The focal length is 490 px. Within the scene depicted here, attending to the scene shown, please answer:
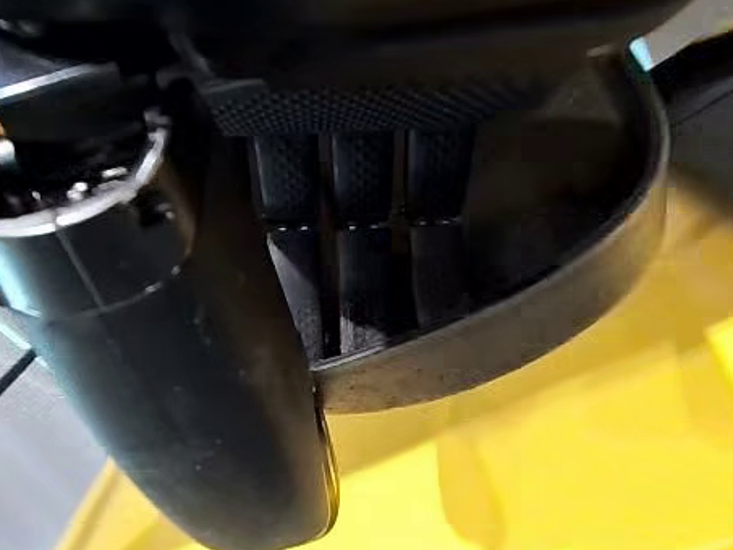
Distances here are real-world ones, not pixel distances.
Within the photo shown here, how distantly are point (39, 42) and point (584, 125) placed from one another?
4.26 inches

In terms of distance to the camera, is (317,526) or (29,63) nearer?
(29,63)

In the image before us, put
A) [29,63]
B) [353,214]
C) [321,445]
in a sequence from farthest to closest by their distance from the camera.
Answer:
1. [353,214]
2. [321,445]
3. [29,63]

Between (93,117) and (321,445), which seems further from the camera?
(321,445)

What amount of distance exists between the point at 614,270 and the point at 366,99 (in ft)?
0.18

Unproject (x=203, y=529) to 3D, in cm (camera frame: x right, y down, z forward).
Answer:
(-2.7, 4.3, 7.7)

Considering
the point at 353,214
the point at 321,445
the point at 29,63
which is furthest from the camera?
the point at 353,214

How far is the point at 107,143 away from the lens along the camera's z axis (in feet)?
0.17

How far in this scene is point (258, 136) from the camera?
67mm

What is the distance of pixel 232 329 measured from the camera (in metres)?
0.06

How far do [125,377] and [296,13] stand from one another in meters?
0.05

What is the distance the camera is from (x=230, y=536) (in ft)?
0.26

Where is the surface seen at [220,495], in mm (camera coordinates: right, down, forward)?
(-23, 34, 72)

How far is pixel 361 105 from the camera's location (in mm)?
66

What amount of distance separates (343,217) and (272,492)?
0.07m

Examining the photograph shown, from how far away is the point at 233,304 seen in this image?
0.06 metres

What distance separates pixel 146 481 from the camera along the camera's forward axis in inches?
2.77

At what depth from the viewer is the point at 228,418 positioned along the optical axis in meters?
0.07

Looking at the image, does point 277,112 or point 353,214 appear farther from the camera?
point 353,214

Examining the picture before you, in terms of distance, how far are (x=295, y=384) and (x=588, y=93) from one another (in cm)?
8.9

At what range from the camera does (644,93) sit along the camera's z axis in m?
0.11

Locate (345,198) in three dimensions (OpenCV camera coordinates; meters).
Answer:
(-0.005, -0.019, 0.120)
